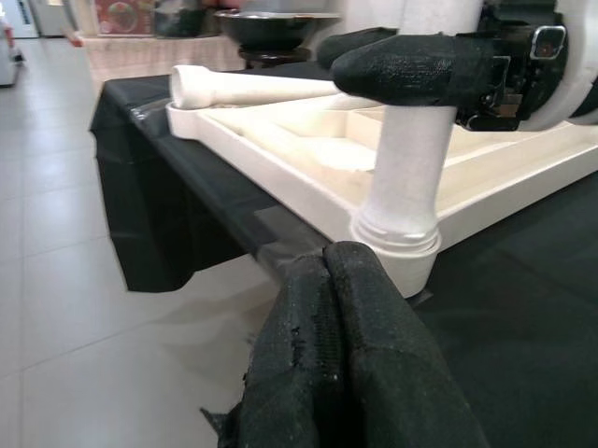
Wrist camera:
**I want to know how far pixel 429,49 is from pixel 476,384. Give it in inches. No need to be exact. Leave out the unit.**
6

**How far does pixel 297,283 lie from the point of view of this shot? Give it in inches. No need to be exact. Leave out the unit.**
3

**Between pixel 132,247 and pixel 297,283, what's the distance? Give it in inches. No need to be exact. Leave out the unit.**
35

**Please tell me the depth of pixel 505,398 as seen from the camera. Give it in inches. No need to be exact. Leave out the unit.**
7

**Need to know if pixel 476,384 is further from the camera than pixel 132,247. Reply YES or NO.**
NO

